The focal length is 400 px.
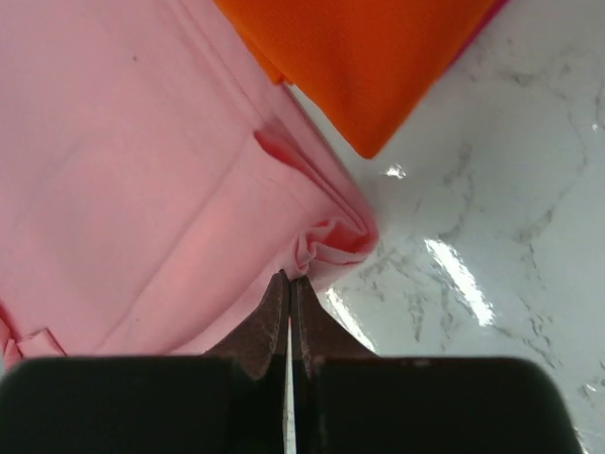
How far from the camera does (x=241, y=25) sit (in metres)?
0.114

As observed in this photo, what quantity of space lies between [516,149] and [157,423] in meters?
0.139

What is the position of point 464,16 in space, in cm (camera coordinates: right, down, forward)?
(3.8, -4.9, 9.2)

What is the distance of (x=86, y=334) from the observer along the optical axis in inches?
14.76

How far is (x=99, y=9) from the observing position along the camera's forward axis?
20.7 cm

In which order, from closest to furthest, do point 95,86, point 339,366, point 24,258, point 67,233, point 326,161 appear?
point 339,366, point 326,161, point 95,86, point 67,233, point 24,258

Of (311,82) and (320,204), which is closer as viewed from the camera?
(311,82)

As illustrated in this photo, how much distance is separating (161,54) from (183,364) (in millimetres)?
200

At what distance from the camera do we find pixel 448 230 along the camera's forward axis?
0.510 ft

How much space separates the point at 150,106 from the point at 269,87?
81mm

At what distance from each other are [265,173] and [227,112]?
0.035 m

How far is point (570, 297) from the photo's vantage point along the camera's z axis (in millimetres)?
141

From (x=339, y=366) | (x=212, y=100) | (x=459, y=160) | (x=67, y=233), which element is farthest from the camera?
(x=67, y=233)

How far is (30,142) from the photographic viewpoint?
293mm

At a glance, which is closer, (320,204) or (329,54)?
(329,54)

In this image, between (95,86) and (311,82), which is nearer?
(311,82)

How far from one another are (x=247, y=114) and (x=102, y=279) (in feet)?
0.707

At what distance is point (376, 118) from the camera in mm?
114

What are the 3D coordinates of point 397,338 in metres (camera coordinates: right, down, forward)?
(0.045, 0.053, 0.187)

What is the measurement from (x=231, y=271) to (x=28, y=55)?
0.197 metres

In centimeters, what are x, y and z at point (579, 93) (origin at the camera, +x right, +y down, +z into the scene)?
(8.3, -4.0, 11.9)

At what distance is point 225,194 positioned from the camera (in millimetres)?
209

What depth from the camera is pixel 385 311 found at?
18.5 centimetres
